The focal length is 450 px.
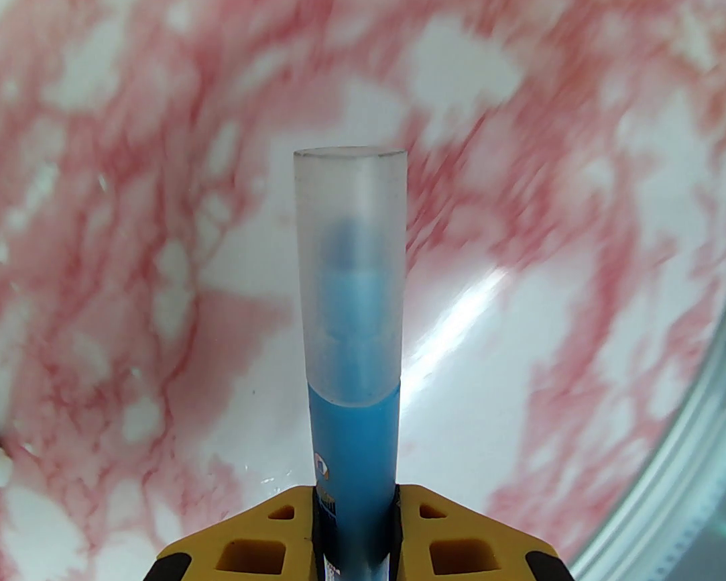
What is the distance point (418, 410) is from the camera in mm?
152

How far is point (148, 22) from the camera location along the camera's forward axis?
0.118 m

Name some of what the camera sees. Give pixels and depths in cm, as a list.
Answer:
- frosted cap (349, 272): 5.7 cm
- blue pen (354, 447): 6.7 cm

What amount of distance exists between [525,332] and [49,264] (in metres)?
0.168

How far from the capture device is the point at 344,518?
73 mm

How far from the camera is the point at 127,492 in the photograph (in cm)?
13.0

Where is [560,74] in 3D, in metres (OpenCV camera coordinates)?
(0.081, -0.088, 0.156)

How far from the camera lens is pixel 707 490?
0.216 meters

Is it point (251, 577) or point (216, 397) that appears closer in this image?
point (251, 577)

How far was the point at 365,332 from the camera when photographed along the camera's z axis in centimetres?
6.0

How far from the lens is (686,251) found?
183mm

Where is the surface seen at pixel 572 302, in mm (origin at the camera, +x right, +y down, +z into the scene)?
(82, 5, 165)

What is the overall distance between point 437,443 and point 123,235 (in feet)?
0.418

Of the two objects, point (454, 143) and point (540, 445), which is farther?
point (540, 445)

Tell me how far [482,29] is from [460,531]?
0.534ft

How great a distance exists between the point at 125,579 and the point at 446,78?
0.748 feet

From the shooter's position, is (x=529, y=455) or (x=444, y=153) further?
(x=529, y=455)

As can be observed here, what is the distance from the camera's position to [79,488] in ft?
0.412
